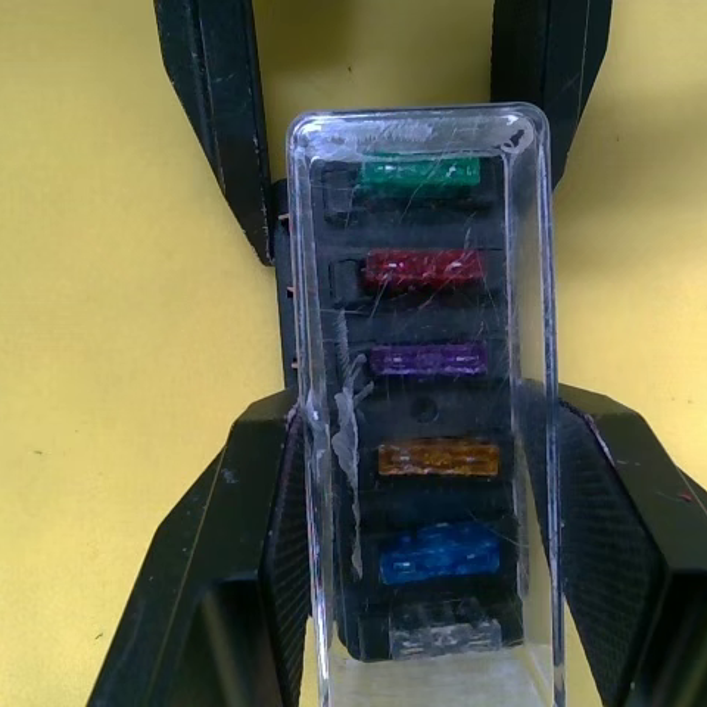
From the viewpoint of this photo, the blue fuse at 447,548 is 90 millimetres away.
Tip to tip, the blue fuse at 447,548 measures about 19 millimetres.
